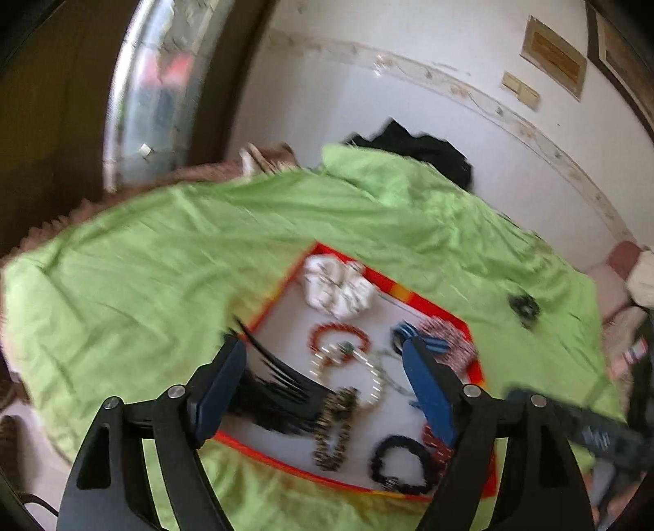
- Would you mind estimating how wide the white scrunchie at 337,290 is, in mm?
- About 79 mm across.
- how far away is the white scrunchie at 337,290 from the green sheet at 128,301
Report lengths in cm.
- Approximately 21.9 cm.
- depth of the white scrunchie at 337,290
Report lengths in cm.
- Close to 27.4 cm.
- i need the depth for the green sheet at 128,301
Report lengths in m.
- The green sheet at 128,301 sits about 0.182 m away.
